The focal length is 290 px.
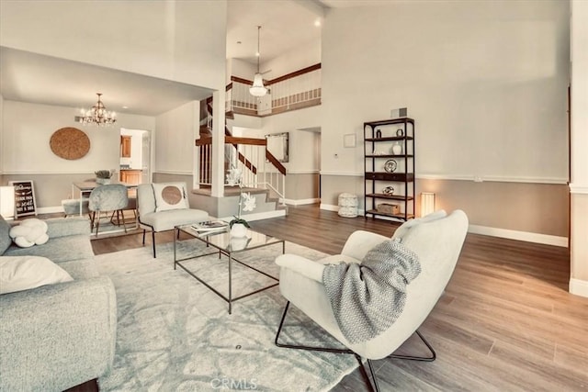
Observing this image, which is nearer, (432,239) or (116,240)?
(432,239)

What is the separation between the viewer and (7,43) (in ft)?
10.6

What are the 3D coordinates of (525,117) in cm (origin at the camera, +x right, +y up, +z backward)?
(341, 116, -428)

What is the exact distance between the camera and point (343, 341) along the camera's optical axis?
1.39 meters

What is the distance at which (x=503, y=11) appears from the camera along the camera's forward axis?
4418 millimetres

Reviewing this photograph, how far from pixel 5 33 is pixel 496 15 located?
21.4ft

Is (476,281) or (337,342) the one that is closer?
(337,342)

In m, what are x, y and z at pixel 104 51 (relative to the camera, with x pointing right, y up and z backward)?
(-2.49, 1.89, -3.81)

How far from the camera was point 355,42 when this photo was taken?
6.32 m

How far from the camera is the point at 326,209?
23.5 ft

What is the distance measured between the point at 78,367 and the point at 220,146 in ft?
14.2

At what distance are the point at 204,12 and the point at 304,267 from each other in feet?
16.5

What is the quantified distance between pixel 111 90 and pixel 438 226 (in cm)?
568

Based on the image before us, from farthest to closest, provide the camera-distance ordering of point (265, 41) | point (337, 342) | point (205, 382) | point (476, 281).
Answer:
point (265, 41), point (476, 281), point (337, 342), point (205, 382)

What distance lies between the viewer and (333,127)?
6797 mm

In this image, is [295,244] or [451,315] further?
[295,244]

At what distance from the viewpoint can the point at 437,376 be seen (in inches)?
60.9

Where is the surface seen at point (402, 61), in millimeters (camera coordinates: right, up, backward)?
(2096, 2582, -5590)

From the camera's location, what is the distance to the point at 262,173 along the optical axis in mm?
8492

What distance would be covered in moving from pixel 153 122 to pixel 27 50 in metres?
4.48

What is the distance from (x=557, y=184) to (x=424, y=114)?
88.4 inches

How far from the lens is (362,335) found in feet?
4.14

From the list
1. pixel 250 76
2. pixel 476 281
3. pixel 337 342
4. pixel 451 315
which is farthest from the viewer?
pixel 250 76
